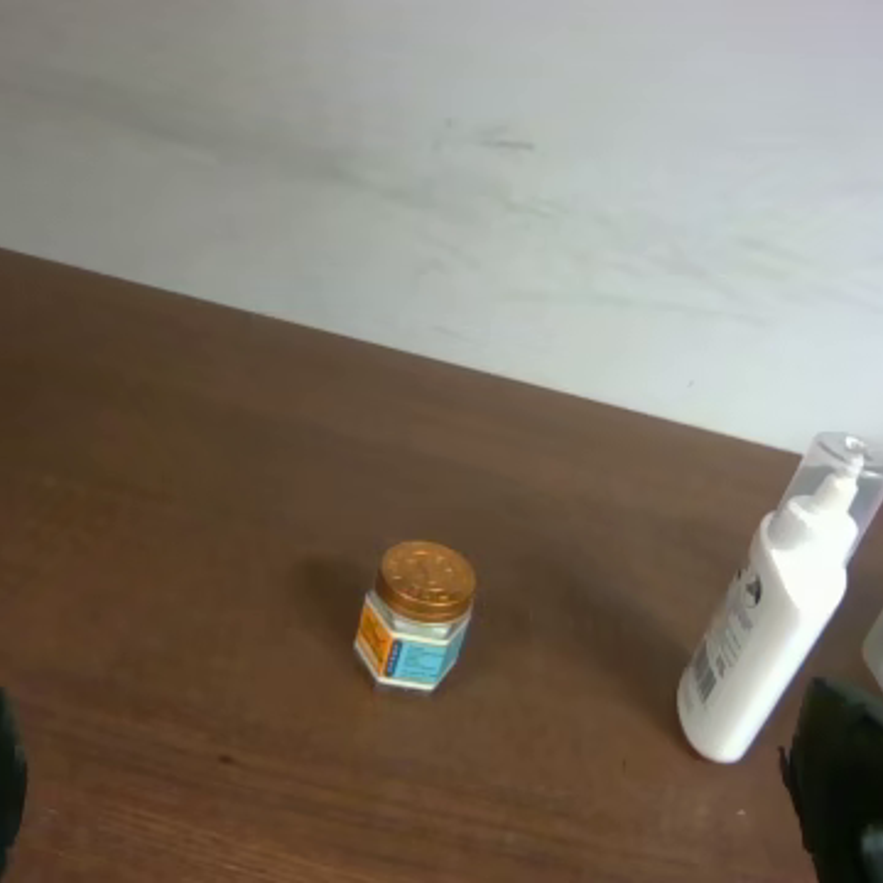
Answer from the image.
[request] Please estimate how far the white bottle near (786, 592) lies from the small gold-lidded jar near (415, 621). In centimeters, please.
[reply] 13.8 cm
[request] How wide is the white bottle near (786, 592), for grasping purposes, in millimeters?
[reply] 36 mm
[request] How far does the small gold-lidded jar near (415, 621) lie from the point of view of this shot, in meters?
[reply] 0.312 m
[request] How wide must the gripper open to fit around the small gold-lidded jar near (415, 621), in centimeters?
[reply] 4.1 cm
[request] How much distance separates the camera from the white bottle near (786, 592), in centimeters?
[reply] 29.0 cm
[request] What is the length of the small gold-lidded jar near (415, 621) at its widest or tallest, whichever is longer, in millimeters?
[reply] 60 mm
